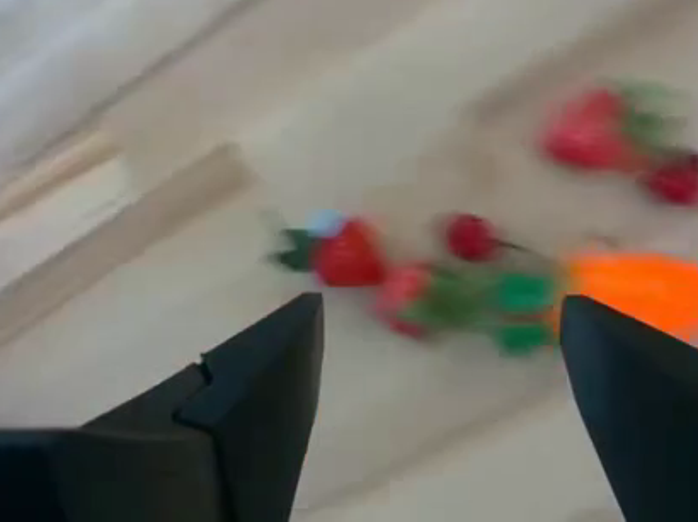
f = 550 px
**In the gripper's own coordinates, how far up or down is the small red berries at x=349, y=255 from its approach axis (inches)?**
down by 1.6

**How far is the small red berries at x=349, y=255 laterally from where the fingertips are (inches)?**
left by 1.2

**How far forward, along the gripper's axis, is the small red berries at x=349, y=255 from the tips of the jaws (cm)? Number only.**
12.3

